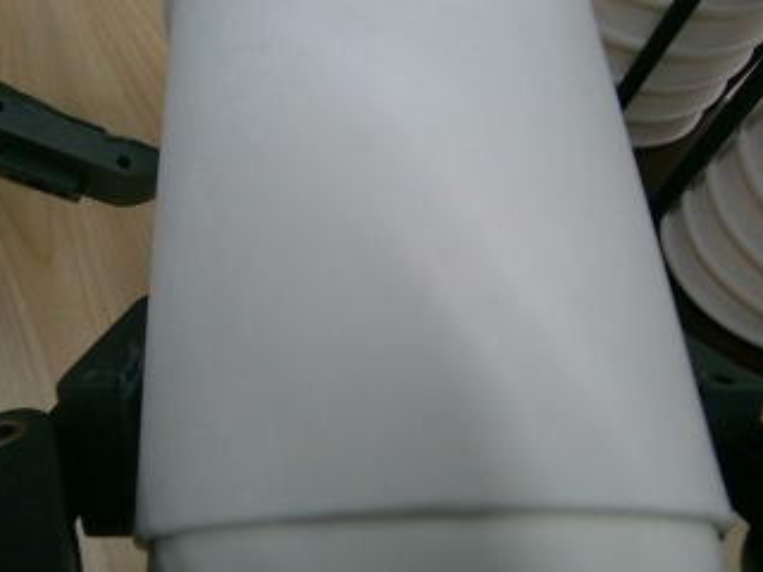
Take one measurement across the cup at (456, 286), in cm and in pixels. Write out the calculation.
Physical size: about 7.4 cm
Edge pixels: (151, 286), (668, 286)
Size in the image = 668 - 151 = 517 px
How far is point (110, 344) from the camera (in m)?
0.082
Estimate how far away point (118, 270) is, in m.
0.199
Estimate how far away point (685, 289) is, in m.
0.177
